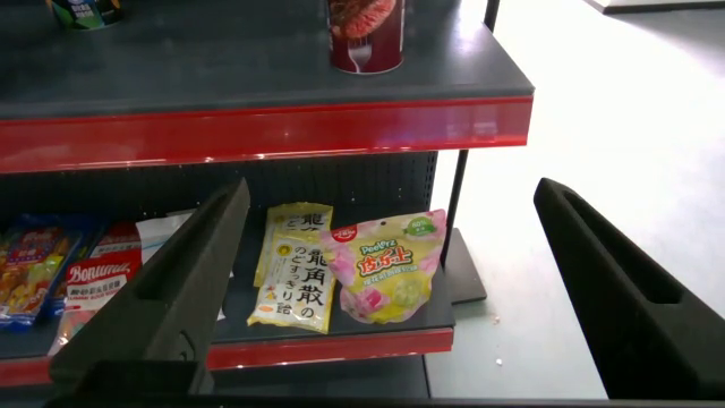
What would you say the width of the yellow packet at (296, 290) is? No need to be exact.
Answer:
I'd put it at 121 mm.
What's the distance to the can at (366, 22) from the camera position? No need to be exact.
Answer:
Maybe 292 mm.
